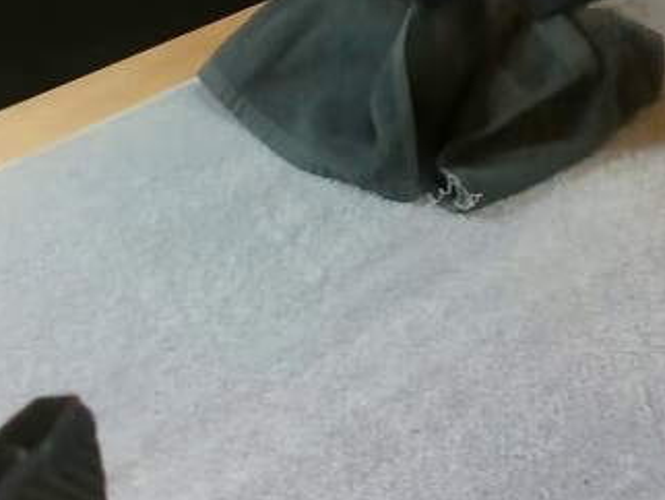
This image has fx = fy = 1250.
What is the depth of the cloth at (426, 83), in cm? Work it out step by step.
Actual size ≈ 24.0 cm
Edges: (217, 52), (631, 115)
Size in pixels = √((631 − 217)² + (115 − 52)²) = 419 px
Depth = focal length × actual size ÷ size in pixels = 1250 × 24.0 ÷ 419 = 71.6 cm
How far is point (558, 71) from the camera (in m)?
0.693
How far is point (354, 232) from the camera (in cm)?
62.5
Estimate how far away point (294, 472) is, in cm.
49.7
